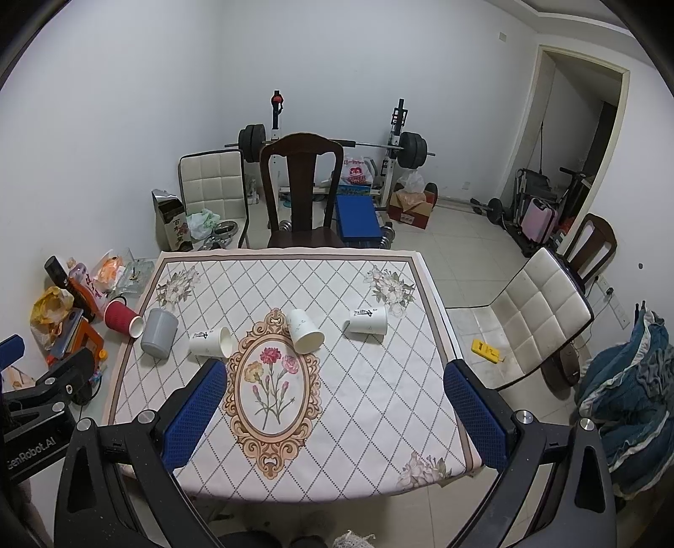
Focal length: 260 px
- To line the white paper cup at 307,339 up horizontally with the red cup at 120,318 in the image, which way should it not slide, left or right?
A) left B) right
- B) right
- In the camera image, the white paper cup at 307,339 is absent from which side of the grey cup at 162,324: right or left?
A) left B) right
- A) left
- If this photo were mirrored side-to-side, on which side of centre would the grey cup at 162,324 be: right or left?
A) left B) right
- B) right
